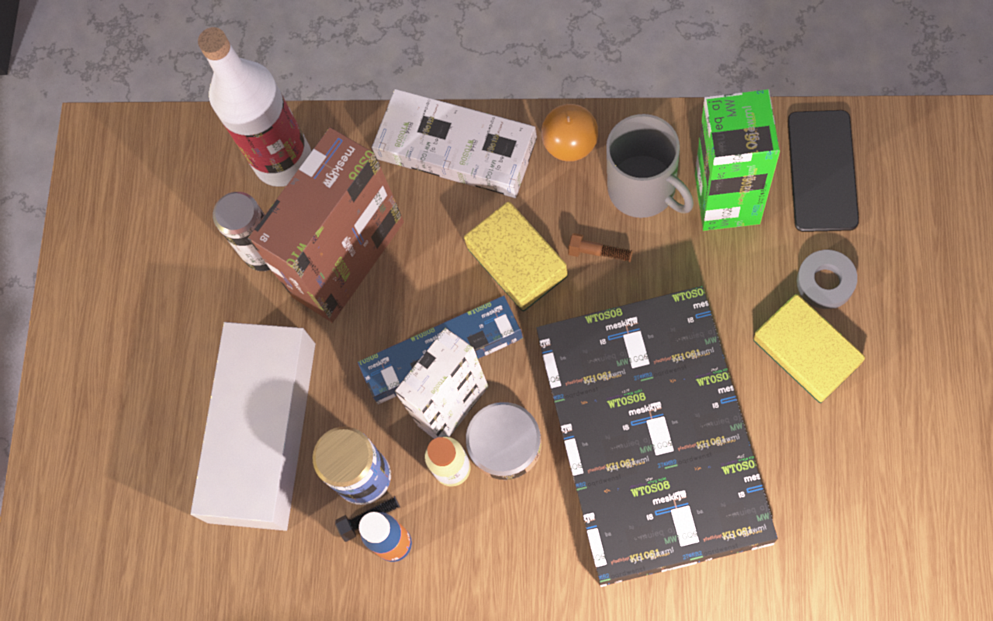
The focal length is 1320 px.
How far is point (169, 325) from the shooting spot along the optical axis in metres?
1.611

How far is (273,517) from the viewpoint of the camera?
4.787 ft

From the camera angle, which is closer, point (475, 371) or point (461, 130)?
point (475, 371)

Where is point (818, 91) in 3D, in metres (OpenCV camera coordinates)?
(0.640, -0.436, 2.621)

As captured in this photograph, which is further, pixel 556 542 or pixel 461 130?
pixel 461 130

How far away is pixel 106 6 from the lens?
283.2 centimetres

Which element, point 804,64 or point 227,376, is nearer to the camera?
point 227,376

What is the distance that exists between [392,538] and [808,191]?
644 millimetres

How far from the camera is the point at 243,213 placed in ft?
4.920

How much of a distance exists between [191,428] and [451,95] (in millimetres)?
1294

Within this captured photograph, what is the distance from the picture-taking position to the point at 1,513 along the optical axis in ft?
5.110

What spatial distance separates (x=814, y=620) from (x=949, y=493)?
208 mm

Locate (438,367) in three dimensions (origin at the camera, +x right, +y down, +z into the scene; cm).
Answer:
(-6.1, 6.0, 138.5)

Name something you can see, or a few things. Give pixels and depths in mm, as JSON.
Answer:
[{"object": "bottle", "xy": [385, 536], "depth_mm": 1386}, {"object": "box", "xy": [655, 437], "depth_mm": 1464}]

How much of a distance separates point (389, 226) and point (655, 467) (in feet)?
1.415

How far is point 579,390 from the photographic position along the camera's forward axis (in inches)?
58.58

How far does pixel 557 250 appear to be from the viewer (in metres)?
1.594

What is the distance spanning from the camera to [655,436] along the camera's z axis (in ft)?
4.803
